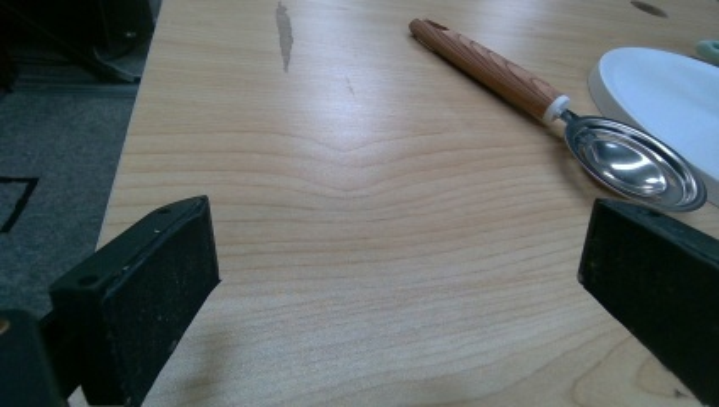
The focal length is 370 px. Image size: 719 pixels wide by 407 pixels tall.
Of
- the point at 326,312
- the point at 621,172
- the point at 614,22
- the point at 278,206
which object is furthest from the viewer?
the point at 614,22

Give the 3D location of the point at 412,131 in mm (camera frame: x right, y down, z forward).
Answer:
(28, -38, 192)

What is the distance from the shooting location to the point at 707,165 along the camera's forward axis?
0.684ft

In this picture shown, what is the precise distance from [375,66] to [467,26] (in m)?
0.123

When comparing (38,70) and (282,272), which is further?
(38,70)

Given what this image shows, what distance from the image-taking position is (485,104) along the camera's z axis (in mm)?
224

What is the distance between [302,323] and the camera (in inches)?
4.57

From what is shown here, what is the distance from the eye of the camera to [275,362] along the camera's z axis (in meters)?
0.107

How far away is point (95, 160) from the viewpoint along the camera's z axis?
3.125 feet

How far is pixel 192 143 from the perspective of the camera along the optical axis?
0.514ft

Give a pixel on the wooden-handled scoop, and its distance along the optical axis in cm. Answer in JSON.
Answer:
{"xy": [592, 134], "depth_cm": 20.1}

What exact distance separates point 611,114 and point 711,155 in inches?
2.27

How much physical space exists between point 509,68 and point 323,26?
0.412 feet

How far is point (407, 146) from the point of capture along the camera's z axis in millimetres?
183

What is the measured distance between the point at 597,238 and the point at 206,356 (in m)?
0.108

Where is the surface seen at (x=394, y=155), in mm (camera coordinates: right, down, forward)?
(17, -23, 177)

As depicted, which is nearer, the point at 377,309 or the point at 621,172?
the point at 377,309

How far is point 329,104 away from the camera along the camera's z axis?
7.62 inches
